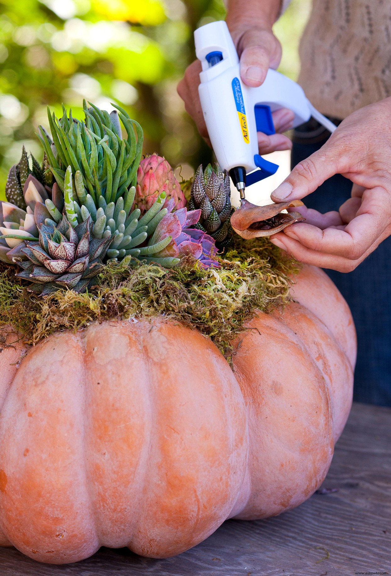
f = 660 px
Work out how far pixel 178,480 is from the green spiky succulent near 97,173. 21.4 centimeters
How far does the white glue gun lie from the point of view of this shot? 56.2 centimeters
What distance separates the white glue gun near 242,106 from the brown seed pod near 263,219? 13.7 centimeters
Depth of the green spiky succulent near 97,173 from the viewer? 46.1 centimeters
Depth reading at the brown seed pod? 47.3 centimeters
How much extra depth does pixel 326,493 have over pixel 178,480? 12.9 centimeters
